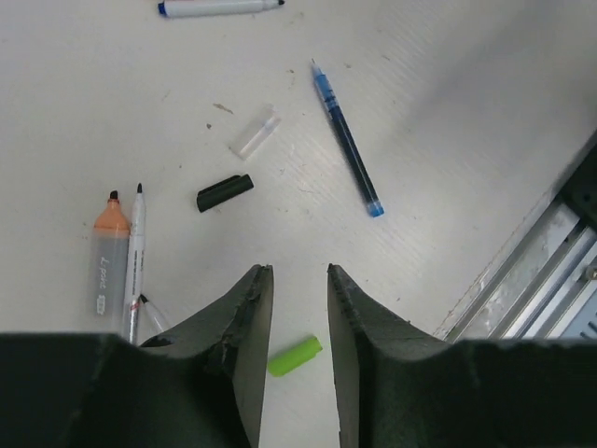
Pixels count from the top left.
nearest to cam (the spot at pixel (433,391)|the spot at pixel (133,217)): The spot at pixel (433,391).
nearest to cam (the spot at pixel (528,201)|the spot at pixel (26,270)): The spot at pixel (26,270).
direct distance the spot at pixel (433,391)–the spot at pixel (528,201): 31 cm.
the spot at pixel (394,167) distance from viewpoint: 28 cm.
straight-line distance the spot at pixel (310,183) to the spot at pixel (394,167): 7 cm.
3D distance between the spot at pixel (26,270) and the spot at pixel (408,153): 29 cm.
the spot at pixel (408,153) distance from lens: 28 cm.
sensor-to-spot at pixel (310,183) distance: 27 cm.
